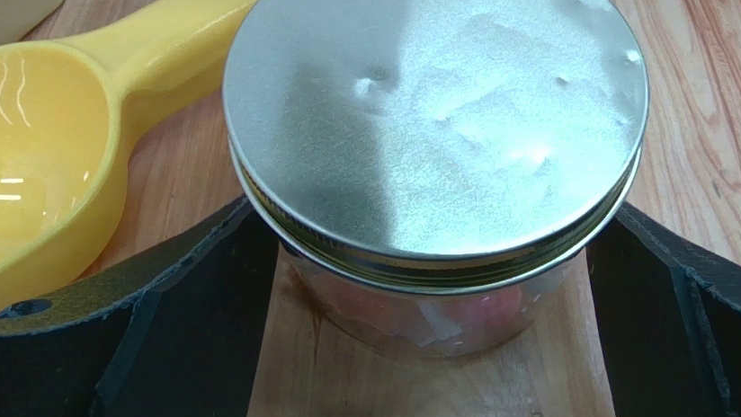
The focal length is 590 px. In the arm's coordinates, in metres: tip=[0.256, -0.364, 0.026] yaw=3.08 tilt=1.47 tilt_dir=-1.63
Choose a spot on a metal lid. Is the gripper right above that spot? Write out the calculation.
Metal lid: pixel (434, 90)
Where the gripper would land: (434, 207)
Gap right in the picture: about -0.001 m
Gap up in the picture: about -0.004 m
Picture right, in the arm's axes = (cos(yaw), sin(yaw)) = (cos(3.08), sin(3.08)) = (-0.998, 0.062)
Picture up, in the arm's axes = (-sin(yaw), cos(yaw)) = (-0.062, -0.998)
Move = gap right * picture right + gap up * picture up = -0.001 * (-0.998, 0.062) + (-0.004) * (-0.062, -0.998) = (0.001, 0.004) m
New position = tip + move = (0.256, -0.364) + (0.001, 0.004) = (0.257, -0.360) m
Distance to move = sqrt(0.001^2 + 0.004^2) = 0.004 m
Lined up (within 0.02 m)? 0.004 < 0.02, so yes
